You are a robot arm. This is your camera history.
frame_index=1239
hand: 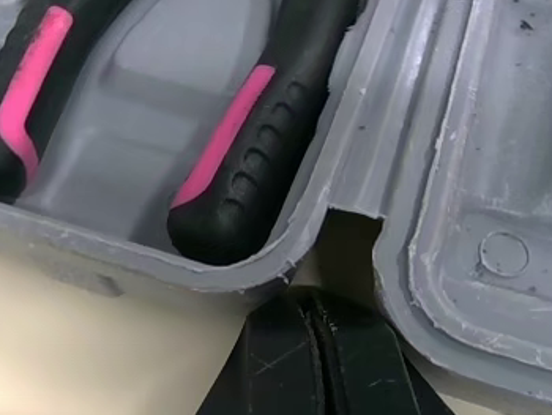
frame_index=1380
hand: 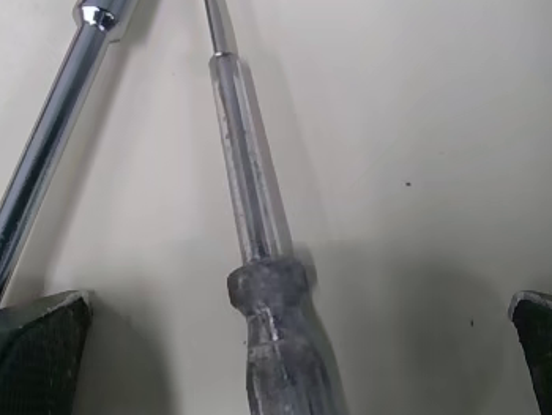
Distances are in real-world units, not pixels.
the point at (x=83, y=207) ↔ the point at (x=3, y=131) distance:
0.8 inches
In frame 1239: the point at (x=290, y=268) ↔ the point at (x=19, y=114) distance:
1.9 inches
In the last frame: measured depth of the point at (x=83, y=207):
4.0 inches
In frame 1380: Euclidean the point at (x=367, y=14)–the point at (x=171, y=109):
1.5 inches
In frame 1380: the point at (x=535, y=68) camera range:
4.5 inches
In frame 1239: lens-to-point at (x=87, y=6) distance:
4.3 inches
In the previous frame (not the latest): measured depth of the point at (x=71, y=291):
3.8 inches
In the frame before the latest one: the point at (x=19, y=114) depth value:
3.7 inches
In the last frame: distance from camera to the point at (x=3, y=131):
4.1 inches
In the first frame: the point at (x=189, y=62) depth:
4.3 inches
